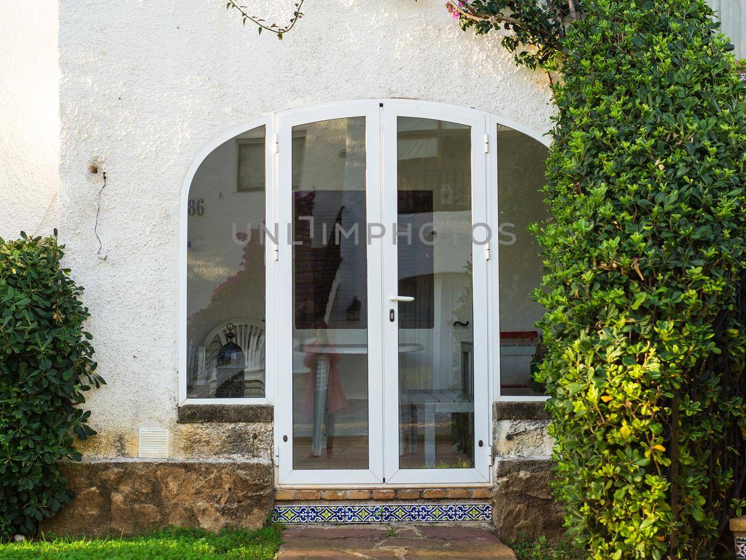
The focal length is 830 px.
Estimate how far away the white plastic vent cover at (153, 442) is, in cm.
528.1
